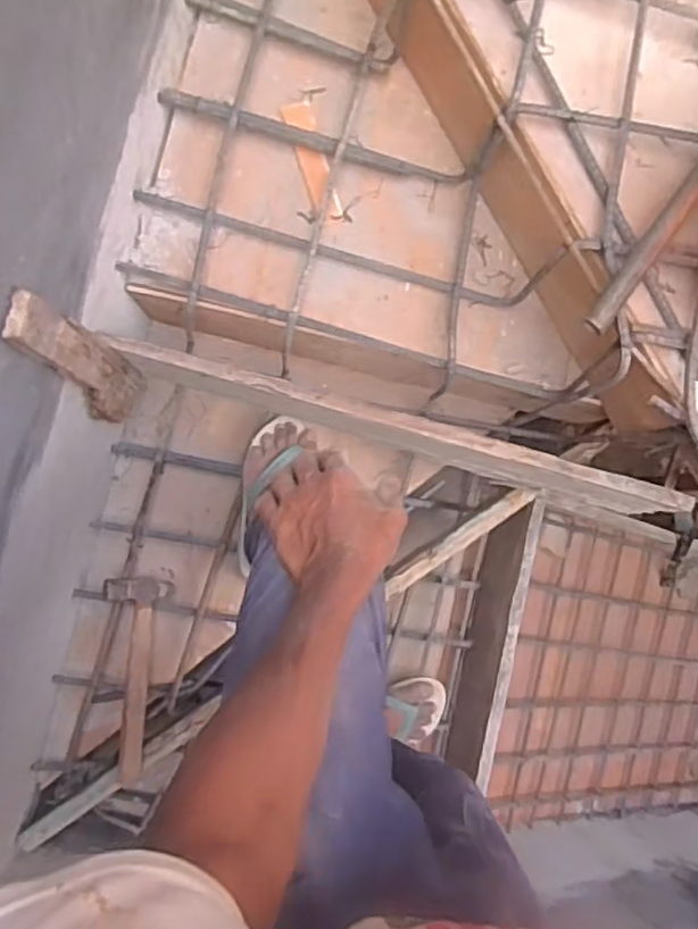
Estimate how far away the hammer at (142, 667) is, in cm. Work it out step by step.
Opposite edges: (119, 577), (134, 781)
Actual size across the line of sight: about 31.6 cm
Size in pixels = sqrt((134 - 119)^2 + (781 - 577)^2) = 205 px
Focal length: about 740 px
Depth = focal length * actual size / size in pixels = 740 * 31.6 / 205 = 114.1 cm
